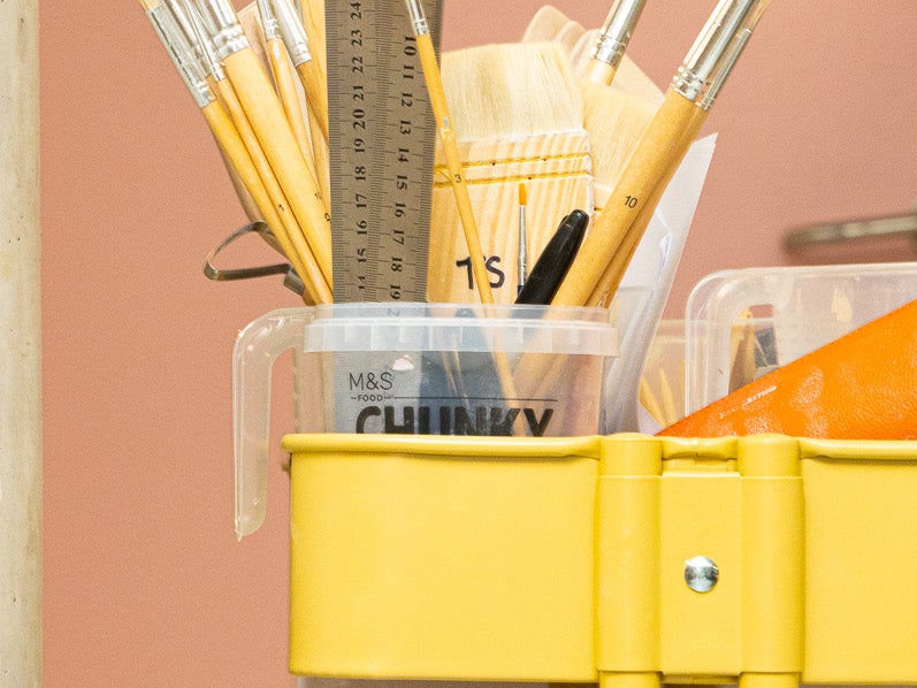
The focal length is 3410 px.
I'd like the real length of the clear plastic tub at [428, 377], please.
Roughly 0.15 metres.
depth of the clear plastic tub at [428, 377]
Roughly 1.25 metres.
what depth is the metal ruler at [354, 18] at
Roughly 1.28 metres.
